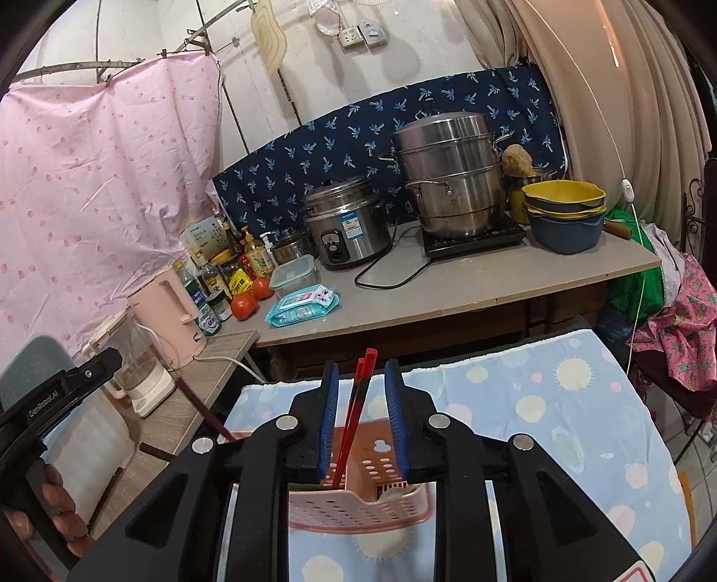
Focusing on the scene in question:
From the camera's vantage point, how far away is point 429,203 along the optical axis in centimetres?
67.6

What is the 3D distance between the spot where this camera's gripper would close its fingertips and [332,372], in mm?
22

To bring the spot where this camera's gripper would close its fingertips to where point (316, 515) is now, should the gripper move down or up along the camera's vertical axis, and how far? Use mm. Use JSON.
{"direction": "down", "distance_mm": 170}

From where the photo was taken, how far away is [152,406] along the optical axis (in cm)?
47.5

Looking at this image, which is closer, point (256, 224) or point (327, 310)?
point (327, 310)

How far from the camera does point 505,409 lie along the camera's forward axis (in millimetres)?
320

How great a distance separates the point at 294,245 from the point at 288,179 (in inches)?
11.25

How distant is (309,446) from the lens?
0.072 metres

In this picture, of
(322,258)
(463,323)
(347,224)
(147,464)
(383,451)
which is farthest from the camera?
(322,258)

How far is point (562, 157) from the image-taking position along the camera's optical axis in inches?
26.53

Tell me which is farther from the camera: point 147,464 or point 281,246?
point 281,246

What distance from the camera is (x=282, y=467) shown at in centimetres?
6.1

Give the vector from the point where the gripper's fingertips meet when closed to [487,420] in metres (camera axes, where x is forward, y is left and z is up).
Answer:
(0.189, -0.168, -0.123)

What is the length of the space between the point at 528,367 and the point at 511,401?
72 millimetres

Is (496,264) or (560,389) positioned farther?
(496,264)

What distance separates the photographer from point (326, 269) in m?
0.931

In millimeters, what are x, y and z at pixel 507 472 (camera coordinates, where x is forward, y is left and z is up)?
(61, -42, -49)

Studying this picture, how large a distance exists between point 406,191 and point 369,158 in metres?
0.192

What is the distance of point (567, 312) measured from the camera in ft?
1.974

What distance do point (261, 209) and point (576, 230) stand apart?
116.9 cm

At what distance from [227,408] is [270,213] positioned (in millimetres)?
881

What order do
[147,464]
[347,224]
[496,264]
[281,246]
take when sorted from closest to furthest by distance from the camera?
[147,464], [496,264], [347,224], [281,246]

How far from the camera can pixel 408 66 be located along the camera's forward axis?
79.8 centimetres

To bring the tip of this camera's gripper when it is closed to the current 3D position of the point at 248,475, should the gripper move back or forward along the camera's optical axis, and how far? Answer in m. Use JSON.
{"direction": "back", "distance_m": 0.075}

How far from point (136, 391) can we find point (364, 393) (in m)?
0.639

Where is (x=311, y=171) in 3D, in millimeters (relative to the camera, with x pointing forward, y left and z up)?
(996, 190, 509)

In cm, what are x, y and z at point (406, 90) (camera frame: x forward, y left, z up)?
(76.8, -16.5, 74.9)
